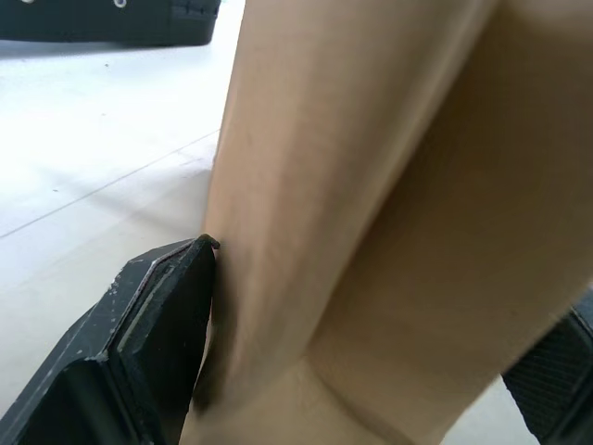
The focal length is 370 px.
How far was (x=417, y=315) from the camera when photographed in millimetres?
66

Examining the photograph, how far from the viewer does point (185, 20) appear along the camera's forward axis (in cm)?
47.2

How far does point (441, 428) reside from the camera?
8.4 cm

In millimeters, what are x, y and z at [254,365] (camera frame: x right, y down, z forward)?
(-8, 28, 71)

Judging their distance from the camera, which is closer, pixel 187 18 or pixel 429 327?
pixel 429 327

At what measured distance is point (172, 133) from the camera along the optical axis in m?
0.303

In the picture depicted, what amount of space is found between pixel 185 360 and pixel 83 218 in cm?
17.2

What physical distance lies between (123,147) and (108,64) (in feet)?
0.654

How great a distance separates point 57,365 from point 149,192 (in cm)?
19.7

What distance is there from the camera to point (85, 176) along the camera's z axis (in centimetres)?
23.9

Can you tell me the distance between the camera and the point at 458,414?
0.259 feet

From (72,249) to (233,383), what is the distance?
154 millimetres

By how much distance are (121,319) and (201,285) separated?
0.076 ft

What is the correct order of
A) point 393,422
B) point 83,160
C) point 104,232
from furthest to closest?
point 83,160
point 104,232
point 393,422

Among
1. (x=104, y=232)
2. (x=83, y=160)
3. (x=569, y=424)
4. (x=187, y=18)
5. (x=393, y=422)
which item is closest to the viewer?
(x=569, y=424)

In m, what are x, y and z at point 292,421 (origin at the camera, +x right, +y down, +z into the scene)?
(-0.001, 0.045, 0.081)

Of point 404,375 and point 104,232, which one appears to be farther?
point 104,232

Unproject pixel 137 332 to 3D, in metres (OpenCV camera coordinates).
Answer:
(-0.026, 0.018, 0.059)

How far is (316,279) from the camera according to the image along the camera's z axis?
0.198ft

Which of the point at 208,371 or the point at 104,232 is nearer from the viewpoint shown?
the point at 208,371

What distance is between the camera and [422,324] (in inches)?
2.61

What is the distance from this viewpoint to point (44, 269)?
17.4cm
